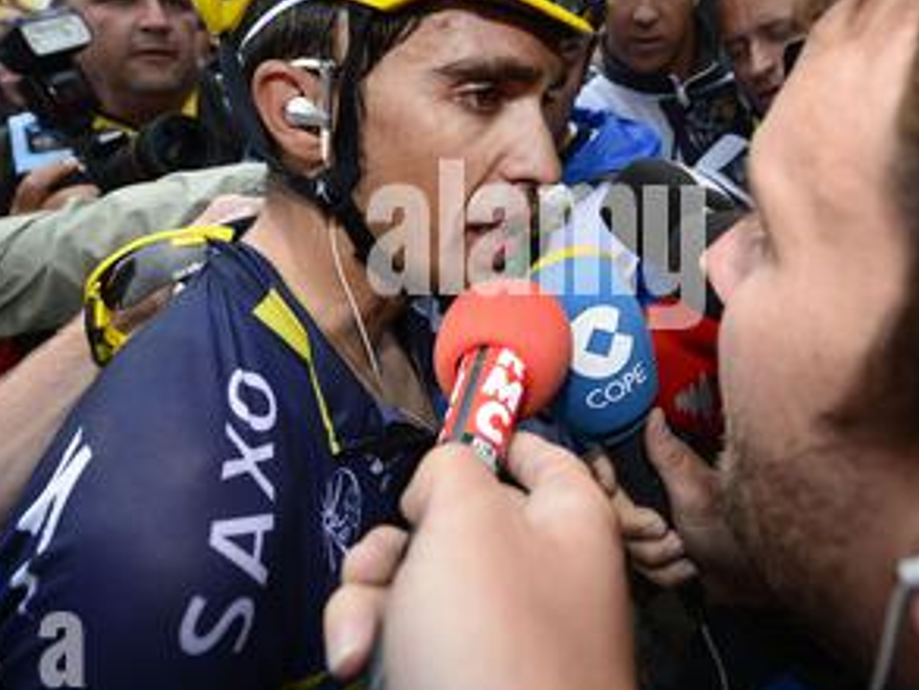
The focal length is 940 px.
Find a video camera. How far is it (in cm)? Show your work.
Pixel: (79, 111)
Opposite edges: (1, 42), (164, 174)
Size in pixels = sqrt((164 - 1)^2 + (174 - 42)^2) = 210 px
Actual size: about 21.4 cm
Depth = focal length * actual size / size in pixels = 940 * 21.4 / 210 = 95.8 cm
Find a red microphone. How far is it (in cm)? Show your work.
Pixel: (500, 362)
Opposite edges: (475, 450), (525, 280)
Size in pixels = sqrt((525 - 475)^2 + (450 - 280)^2) = 177 px
Actual size: about 8.8 cm
Depth = focal length * actual size / size in pixels = 940 * 8.8 / 177 = 46.7 cm
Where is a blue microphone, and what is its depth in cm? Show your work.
Pixel: (606, 365)
Opposite edges: (578, 249), (641, 503)
Size in pixels = sqrt((641 - 578)^2 + (503 - 249)^2) = 262 px
Actual size: about 16.3 cm
Depth = focal length * actual size / size in pixels = 940 * 16.3 / 262 = 58.5 cm
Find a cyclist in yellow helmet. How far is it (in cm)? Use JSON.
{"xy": [327, 277], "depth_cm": 61.2}
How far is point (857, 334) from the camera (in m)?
0.339
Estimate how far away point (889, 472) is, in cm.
33.9
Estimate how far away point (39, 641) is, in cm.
41.6
